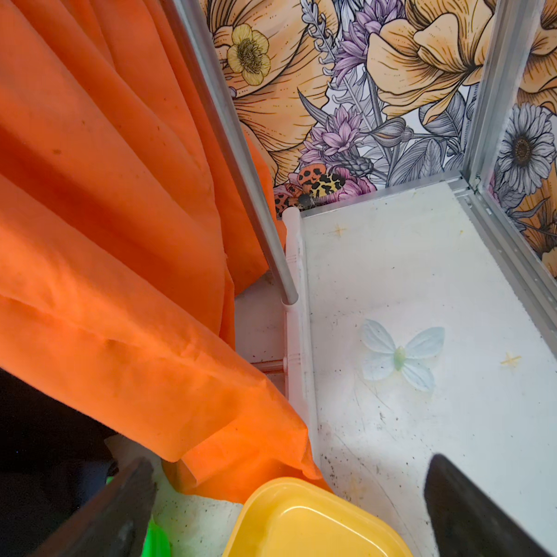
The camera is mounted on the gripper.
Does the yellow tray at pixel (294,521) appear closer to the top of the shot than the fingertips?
No.
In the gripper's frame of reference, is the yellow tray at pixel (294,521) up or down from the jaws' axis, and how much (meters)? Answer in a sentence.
The gripper's vertical error to the yellow tray at pixel (294,521), expressed in its own frame, is 0.256 meters down.
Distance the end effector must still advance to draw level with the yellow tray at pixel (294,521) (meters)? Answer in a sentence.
Moving straight along its axis, the tool tip reaches the level of the yellow tray at pixel (294,521) after 0.128 meters.
